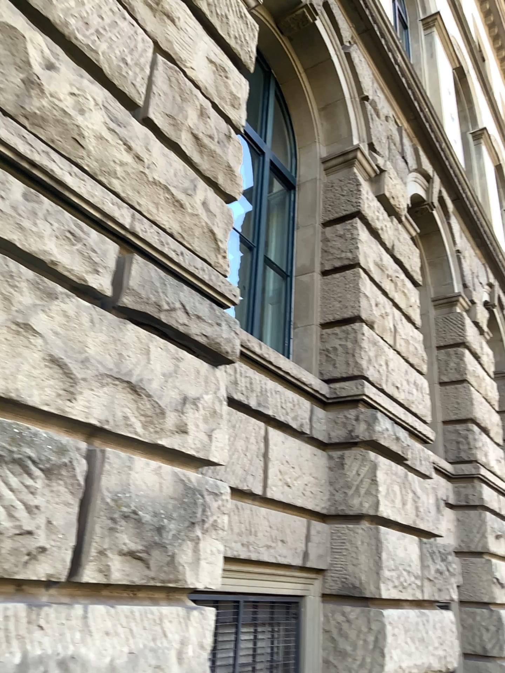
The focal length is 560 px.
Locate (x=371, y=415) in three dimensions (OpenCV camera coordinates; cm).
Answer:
(91, 65, 427)

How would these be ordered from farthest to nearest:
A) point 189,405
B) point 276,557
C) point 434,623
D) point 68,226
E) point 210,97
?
point 434,623 > point 276,557 > point 210,97 > point 189,405 > point 68,226

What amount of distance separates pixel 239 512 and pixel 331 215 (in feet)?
9.10

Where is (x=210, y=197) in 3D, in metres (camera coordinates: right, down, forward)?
(-0.23, -0.74, 3.14)

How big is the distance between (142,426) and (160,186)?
46.0 inches

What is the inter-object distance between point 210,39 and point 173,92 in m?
0.77

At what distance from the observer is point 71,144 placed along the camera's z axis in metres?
2.24

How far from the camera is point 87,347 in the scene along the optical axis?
6.78 feet

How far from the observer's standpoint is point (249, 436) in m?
3.54

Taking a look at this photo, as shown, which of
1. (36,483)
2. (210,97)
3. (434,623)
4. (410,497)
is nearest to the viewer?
(36,483)

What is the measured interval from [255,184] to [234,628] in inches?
131

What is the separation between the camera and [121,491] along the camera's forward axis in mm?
2014

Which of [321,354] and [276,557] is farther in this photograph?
[321,354]

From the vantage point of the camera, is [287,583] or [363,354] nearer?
[287,583]

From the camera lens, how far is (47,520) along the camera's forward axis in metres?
1.76

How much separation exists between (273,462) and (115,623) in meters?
1.87

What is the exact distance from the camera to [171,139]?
2.85 metres

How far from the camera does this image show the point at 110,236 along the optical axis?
233 cm

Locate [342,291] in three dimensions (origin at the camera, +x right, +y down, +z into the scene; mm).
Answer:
(756, -314, 4684)

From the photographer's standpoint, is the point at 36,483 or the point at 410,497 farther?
the point at 410,497

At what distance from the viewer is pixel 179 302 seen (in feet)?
8.44

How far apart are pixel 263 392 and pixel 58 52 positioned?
2289 millimetres

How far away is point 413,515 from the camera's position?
489 cm
